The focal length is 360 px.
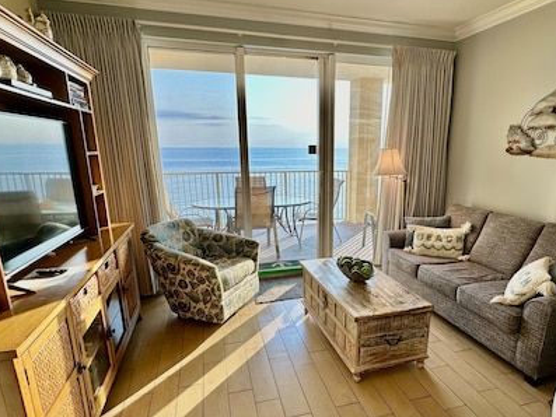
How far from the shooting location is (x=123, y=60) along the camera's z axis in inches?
135

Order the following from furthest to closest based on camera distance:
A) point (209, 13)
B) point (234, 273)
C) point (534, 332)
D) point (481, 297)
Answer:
point (209, 13)
point (234, 273)
point (481, 297)
point (534, 332)

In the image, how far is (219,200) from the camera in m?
4.09

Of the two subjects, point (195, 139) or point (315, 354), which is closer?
point (315, 354)

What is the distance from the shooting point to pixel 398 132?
3988mm

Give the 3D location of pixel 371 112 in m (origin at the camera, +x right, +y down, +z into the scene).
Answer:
(1.10, -1.08, 4.20)

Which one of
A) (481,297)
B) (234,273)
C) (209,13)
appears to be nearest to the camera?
(481,297)

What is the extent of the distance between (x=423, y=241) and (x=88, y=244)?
2.74 metres

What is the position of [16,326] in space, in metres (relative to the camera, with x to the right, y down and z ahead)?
(-0.92, 0.43, 1.37)

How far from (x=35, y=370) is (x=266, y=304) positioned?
2.21m

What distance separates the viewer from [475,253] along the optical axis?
310cm

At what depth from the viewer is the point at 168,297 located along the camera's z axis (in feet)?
9.76

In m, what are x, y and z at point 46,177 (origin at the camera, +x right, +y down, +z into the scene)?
(-1.30, -0.16, 2.28)

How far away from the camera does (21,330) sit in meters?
1.33

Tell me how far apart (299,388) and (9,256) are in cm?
162

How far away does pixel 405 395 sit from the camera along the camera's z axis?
6.50 feet

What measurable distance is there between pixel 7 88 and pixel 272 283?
276 cm

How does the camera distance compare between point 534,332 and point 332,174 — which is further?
point 332,174

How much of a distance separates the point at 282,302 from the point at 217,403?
1.44 meters

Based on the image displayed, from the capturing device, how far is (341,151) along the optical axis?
13.6 feet

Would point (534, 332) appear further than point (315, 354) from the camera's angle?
No

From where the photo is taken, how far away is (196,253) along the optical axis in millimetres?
3355

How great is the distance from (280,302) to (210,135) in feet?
6.00
